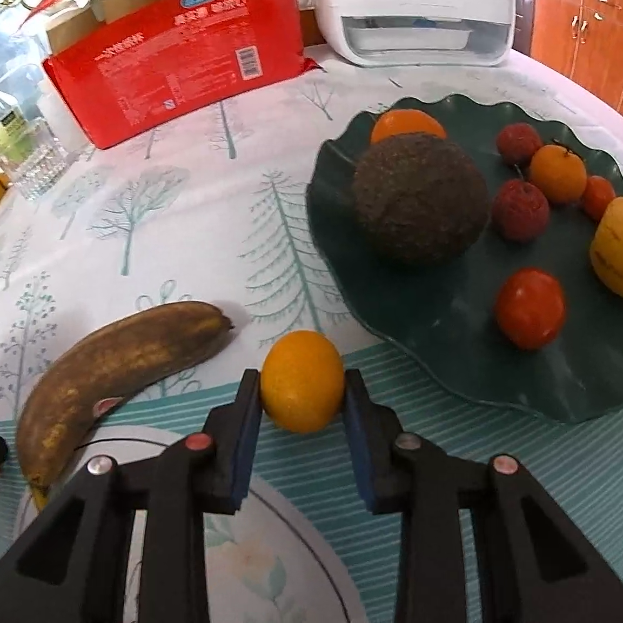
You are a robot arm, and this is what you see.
Q1. Does the smooth orange fruit stretch wider than 5cm?
A) No B) Yes
A1. A

Q2. Let me know the depth of the dark green plate.
A) 24.3cm B) 13.0cm C) 3.7cm D) 7.0cm
A2. B

Q3. What's the 3D distance the smooth orange fruit near (x=302, y=388) to the dark green plate near (x=451, y=320)?
A) 15.8cm B) 3.3cm C) 7.2cm
A3. C

